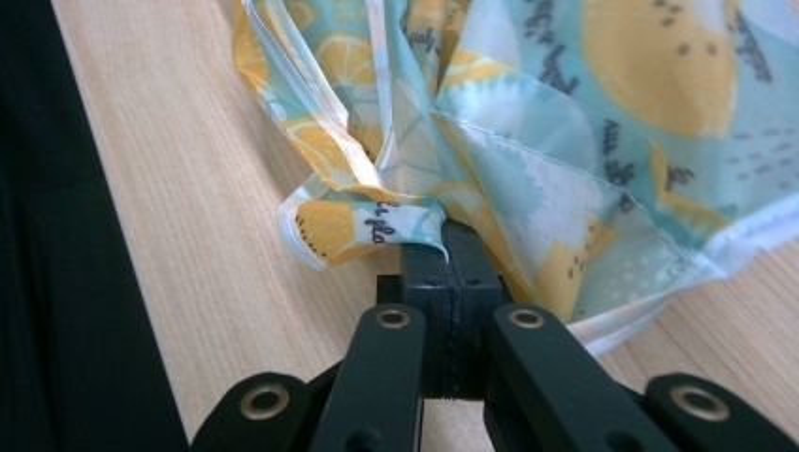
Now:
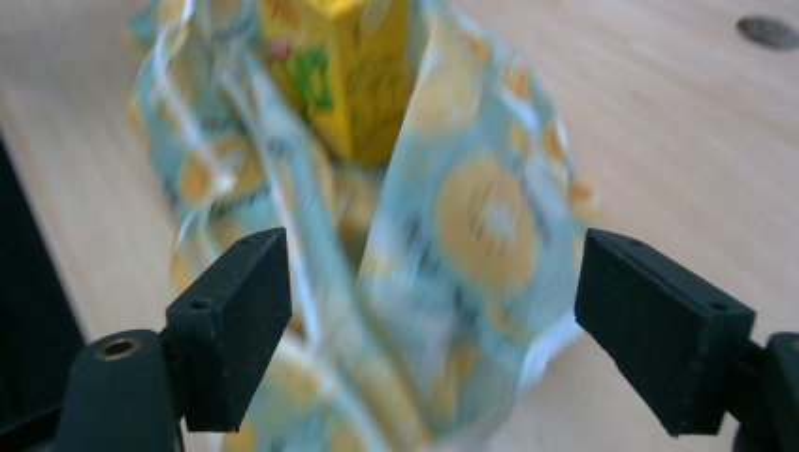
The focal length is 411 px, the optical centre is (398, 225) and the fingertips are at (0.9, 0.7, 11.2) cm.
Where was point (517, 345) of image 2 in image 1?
[685, 232]
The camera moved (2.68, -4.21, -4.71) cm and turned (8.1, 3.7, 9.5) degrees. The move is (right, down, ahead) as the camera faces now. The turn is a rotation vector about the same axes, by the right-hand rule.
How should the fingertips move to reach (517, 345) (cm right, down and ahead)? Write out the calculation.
In image 1: (685, 232)
Lens distortion: small
Without the rotation = (685, 232) rotated by (-8.1, -3.7, -9.5) degrees = (650, 245)
Shift in x = 650 - 517 = 133 px
Pixels from centre = 650 - 398 = 252 px
Depth = (focal length · move right - pixels from centre · move ahead) / shift = (411 · 2.68 - 252 · (-4.71)) / 133 = (1101.48 - (-1186.92)) / 133 = 2288.4 / 133 = 17.2 cm
Right of the camera = (x - centre x) · depth / focal length = (517 - 398) · 17.2 / 411 = 5.0 cm
Down from the camera = (y - centre y) · depth / focal length = (345 - 225) · 17.2 / 411 = 5.0 cm
Offset = (right, down, depth) - fingertips = (5.0, 5.0, 17.2) - (0.9, 0.7, 11.2) = (4.1, 4.3, 6.0) cm
Would the fingertips close on that exact spot? no
